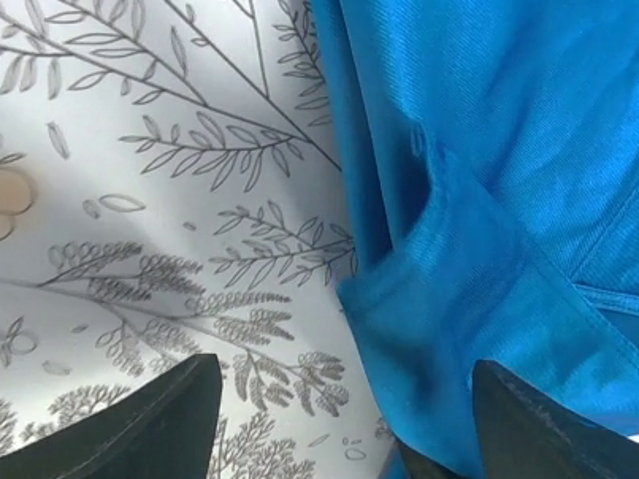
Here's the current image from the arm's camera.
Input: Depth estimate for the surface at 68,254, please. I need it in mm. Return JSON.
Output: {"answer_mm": 135}
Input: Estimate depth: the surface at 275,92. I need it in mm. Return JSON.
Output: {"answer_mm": 139}
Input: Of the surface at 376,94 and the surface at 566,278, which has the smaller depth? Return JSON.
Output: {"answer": "surface at 376,94"}
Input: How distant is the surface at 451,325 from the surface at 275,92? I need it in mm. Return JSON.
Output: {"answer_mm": 87}
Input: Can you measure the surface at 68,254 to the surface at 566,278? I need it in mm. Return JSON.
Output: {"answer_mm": 168}
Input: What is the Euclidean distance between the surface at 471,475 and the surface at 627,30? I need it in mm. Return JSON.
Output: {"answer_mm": 136}
